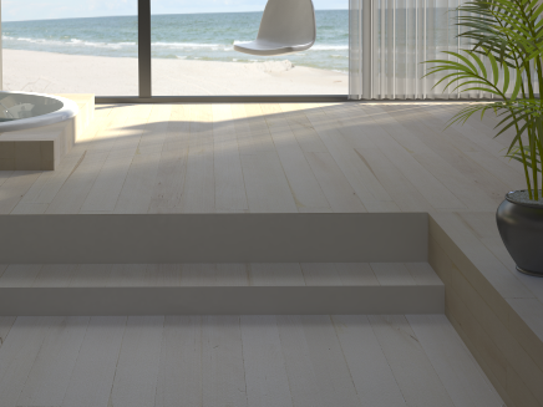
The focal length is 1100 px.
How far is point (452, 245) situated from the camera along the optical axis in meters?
3.48

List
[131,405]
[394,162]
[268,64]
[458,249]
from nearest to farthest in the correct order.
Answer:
[131,405], [458,249], [394,162], [268,64]

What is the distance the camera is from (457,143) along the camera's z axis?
207 inches

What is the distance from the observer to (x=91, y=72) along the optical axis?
16.7m

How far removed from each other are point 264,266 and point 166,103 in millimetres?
3052

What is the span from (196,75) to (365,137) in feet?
38.5

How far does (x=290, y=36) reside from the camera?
20.8ft

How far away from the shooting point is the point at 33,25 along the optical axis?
1629cm

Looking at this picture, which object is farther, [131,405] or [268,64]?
[268,64]

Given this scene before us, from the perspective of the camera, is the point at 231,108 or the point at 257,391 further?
the point at 231,108

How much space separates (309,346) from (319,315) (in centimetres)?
29

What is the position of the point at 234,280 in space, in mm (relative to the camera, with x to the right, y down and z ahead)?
(-121, 245, 3642)

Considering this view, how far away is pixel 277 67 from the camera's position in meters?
16.9

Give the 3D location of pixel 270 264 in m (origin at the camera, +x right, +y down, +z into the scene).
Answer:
(0.00, 0.20, 3.83)

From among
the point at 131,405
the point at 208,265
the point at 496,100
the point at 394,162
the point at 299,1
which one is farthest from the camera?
the point at 496,100

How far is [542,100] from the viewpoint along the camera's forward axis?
2914 mm

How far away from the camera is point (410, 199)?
4.05 metres

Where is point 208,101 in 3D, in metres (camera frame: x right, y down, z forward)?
(-0.38, -0.62, 6.71)

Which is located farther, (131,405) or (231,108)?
(231,108)

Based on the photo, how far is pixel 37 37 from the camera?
16.3 metres

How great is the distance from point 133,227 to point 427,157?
1614mm

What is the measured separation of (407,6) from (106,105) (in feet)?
6.28

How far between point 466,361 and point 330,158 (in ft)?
5.79
